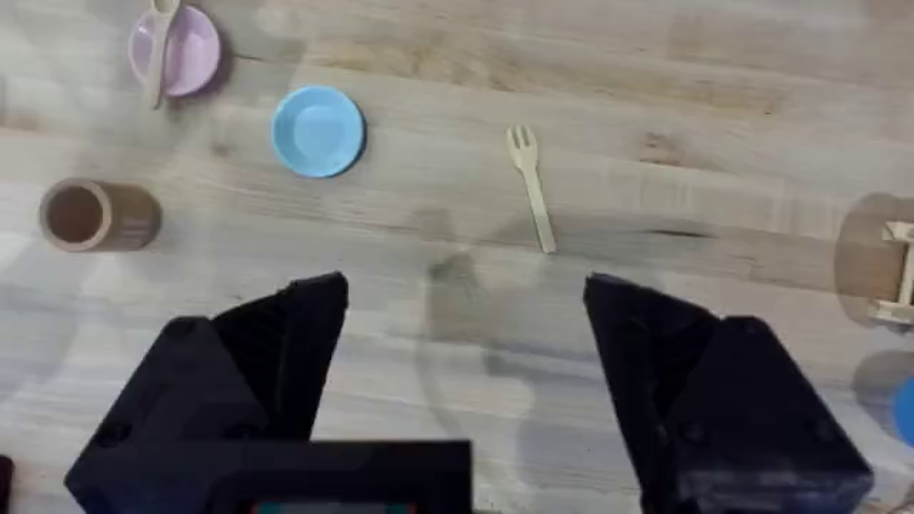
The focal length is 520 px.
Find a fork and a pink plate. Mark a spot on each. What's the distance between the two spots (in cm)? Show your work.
Fork: pixel (521, 140), depth ≈ 45.8 cm
Pink plate: pixel (194, 47), depth ≈ 45.5 cm
Difference across the image ≈ 29.7 cm
Depth difference = 45.8 − 45.5 = 0.3 cm
Total distance = √(difference across the image² + depth difference²) = √(29.7² + 0.3²) = 29.7 cm
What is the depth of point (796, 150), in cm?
46.1
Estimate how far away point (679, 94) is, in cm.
46.1
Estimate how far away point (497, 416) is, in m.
0.463
